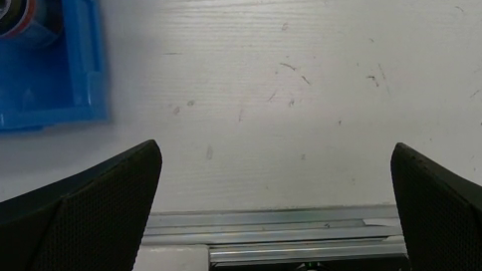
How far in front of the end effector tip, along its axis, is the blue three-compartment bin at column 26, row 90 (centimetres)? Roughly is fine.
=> 16 cm
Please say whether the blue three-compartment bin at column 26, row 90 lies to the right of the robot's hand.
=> no
